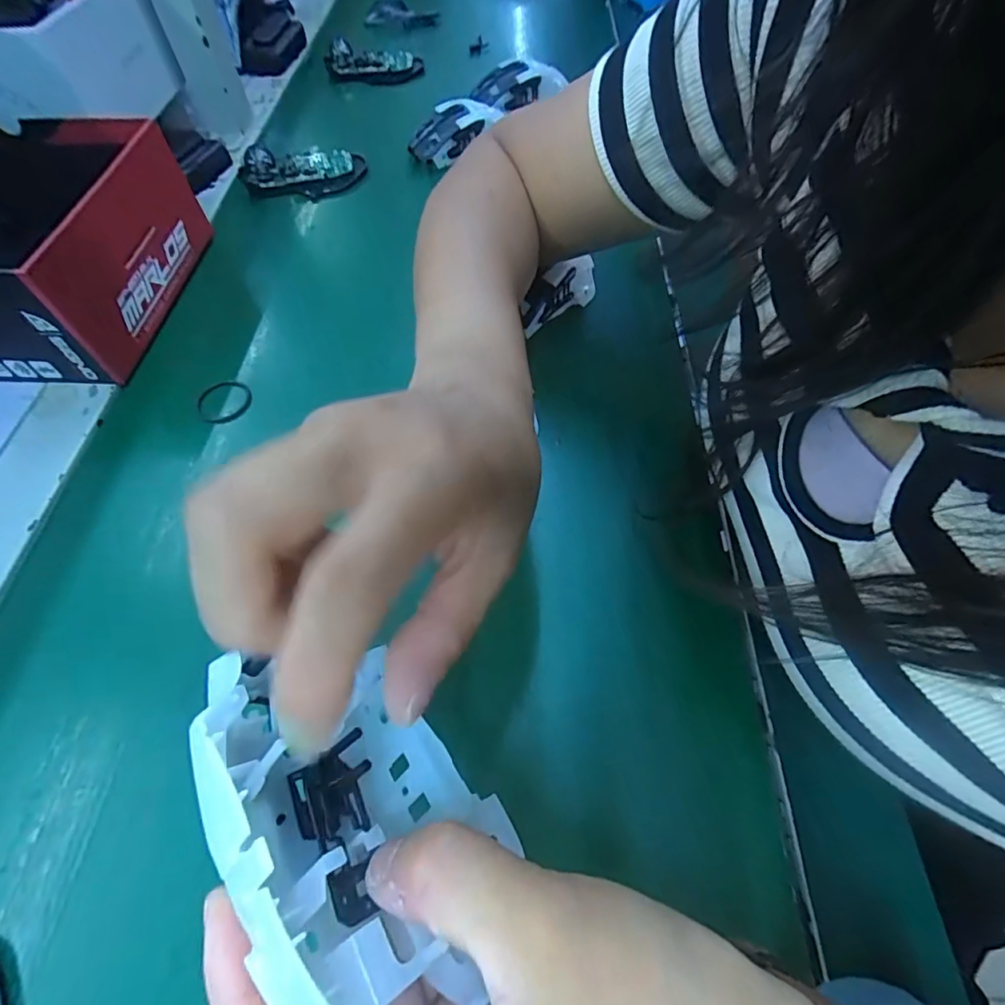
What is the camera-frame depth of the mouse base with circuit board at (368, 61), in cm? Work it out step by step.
Edges: (325, 55), (422, 75)
True size parallel to the image plane ≈ 12.0 cm
Size in pixels = √((422 - 325)² + (75 - 55)²) = 99 px
Focal length ≈ 520 px
Distance from the camera = focal length · true size / size in pixels = 520 · 12.0 / 99 = 63.0 cm
